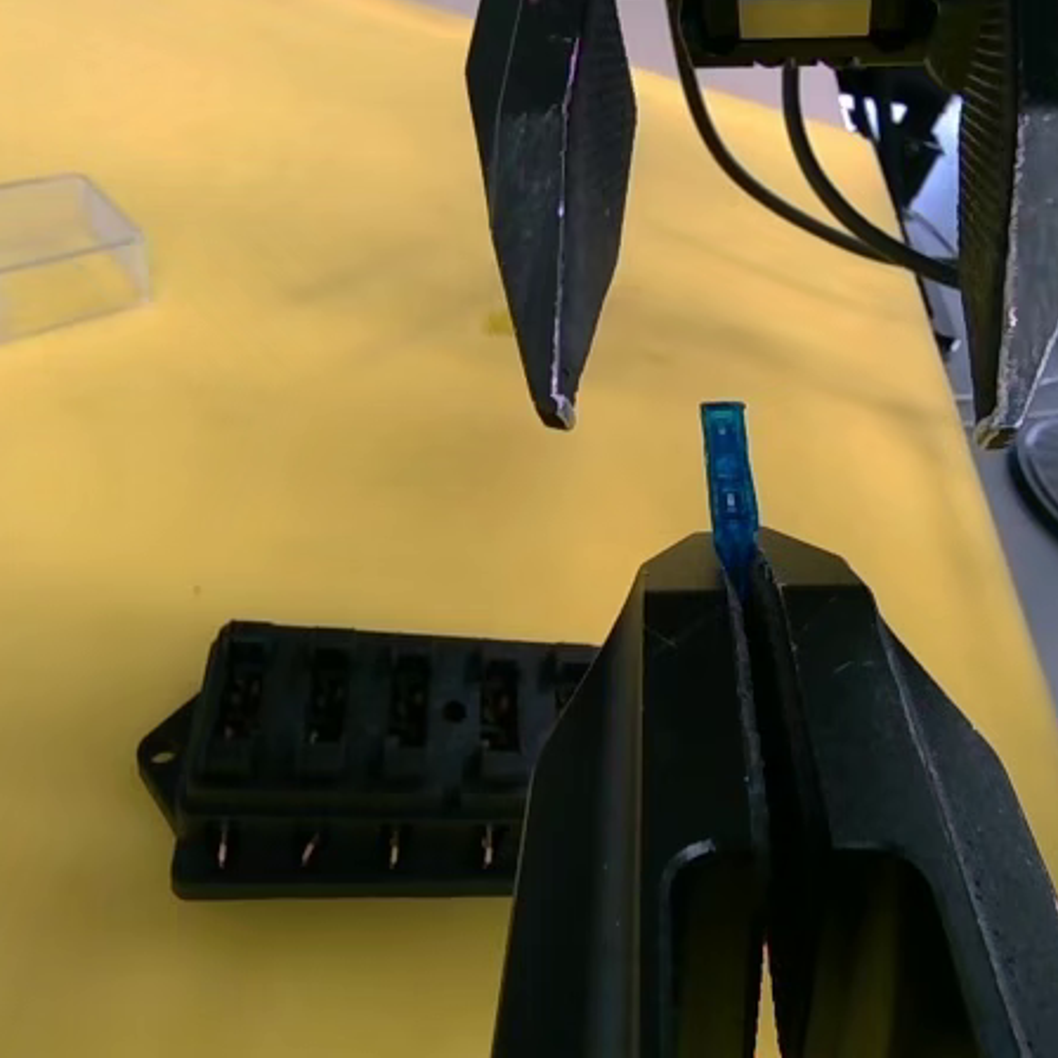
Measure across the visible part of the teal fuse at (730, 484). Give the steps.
Actual size ≈ 2.0 cm
Opposite edges: (720, 403), (745, 598)
Size in pixels = √((745 - 720)² + (598 - 403)²) = 197 px
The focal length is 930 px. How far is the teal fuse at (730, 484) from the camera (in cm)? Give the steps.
Depth = focal length · actual size / size in pixels = 930 · 2.0 / 197 = 9.4 cm
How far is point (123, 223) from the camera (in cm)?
24.9
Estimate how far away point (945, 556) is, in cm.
28.3
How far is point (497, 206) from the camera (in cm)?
10.2
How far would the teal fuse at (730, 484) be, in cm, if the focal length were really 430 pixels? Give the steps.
Depth = focal length · actual size / size in pixels = 430 · 2.0 / 197 = 4.4 cm
